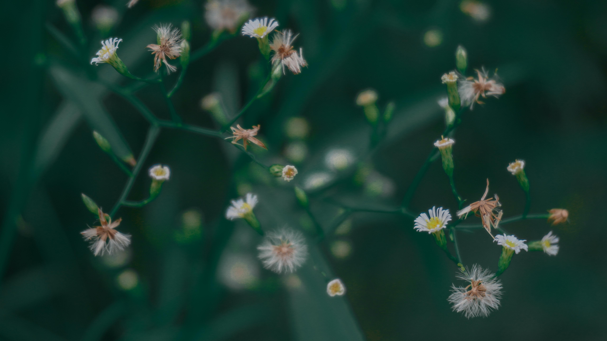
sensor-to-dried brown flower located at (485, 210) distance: 8.9 cm
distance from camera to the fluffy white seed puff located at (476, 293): 8.9 cm
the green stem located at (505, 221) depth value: 9.4 cm
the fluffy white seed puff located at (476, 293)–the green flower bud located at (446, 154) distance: 2.7 cm
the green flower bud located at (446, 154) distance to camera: 9.3 cm
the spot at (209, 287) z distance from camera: 12.4 cm
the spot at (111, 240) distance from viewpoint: 8.9 cm
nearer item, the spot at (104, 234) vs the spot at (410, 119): the spot at (104, 234)
